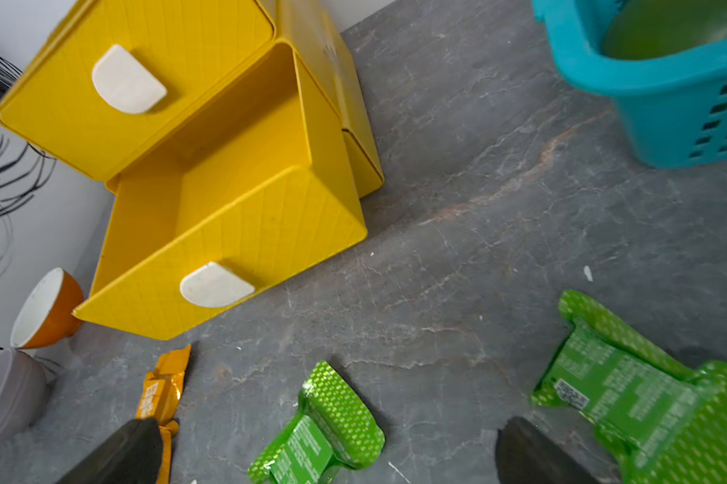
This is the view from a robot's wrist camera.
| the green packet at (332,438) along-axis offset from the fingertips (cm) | 9 |
